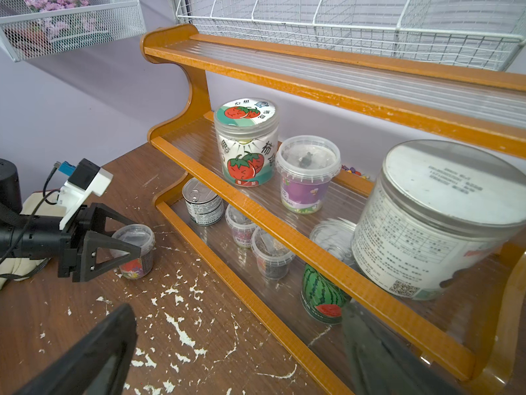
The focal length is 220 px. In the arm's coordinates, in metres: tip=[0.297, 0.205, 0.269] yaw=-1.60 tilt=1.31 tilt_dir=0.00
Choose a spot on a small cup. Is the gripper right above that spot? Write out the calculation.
Small cup: pixel (274, 257)
Going straight down, the gripper lands: below the picture
Offset right in the picture ~ 0.040 m
Offset up in the picture ~ 0.140 m
Picture right, in the arm's axes = (cos(yaw), sin(yaw)) = (cos(-1.60), sin(-1.60)) = (-0.029, -1.000)
Picture up, in the arm's axes = (-sin(yaw), cos(yaw)) = (1.000, -0.029)
Move = offset right * picture right + offset up * picture up = 0.040 * (-0.029, -1.000) + 0.140 * (1.000, -0.029) = (0.139, -0.044) m
Target = tip + move = (0.297, 0.205) + (0.139, -0.044) = (0.436, 0.161) m
Distance to move = sqrt(0.139**2 + (-0.044)**2) = 0.146 m
Lined up (within 0.02 m)? 0.146 >= 0.02, so no
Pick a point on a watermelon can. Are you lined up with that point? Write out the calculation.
Watermelon can: pixel (323, 298)
Going straight down, the gripper lands: below the picture
Offset right in the picture ~ 0.092 m
Offset up in the picture ~ 0.086 m
Picture right, in the arm's axes = (cos(yaw), sin(yaw)) = (cos(-1.60), sin(-1.60)) = (-0.029, -1.000)
Picture up, in the arm's axes = (-sin(yaw), cos(yaw)) = (1.000, -0.029)
Move = offset right * picture right + offset up * picture up = 0.092 * (-0.029, -1.000) + 0.086 * (1.000, -0.029) = (0.083, -0.094) m
Target = tip + move = (0.297, 0.205) + (0.083, -0.094) = (0.380, 0.111) m
Distance to move = sqrt(0.083**2 + (-0.094)**2) = 0.125 m
Lined up (within 0.02 m)? 0.125 >= 0.02, so no
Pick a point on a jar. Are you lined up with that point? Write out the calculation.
Jar: pixel (246, 118)
Going straight down, the gripper lands: below the picture
Offset right in the picture ~ 0.008 m
Offset up in the picture ~ 0.210 m
Picture right, in the arm's axes = (cos(yaw), sin(yaw)) = (cos(-1.60), sin(-1.60)) = (-0.029, -1.000)
Picture up, in the arm's axes = (-sin(yaw), cos(yaw)) = (1.000, -0.029)
Move = offset right * picture right + offset up * picture up = 0.008 * (-0.029, -1.000) + 0.210 * (1.000, -0.029) = (0.210, -0.014) m
Target = tip + move = (0.297, 0.205) + (0.210, -0.014) = (0.507, 0.191) m
Distance to move = sqrt(0.210**2 + (-0.014)**2) = 0.210 m
Lined up (within 0.02 m)? 0.210 >= 0.02, so no
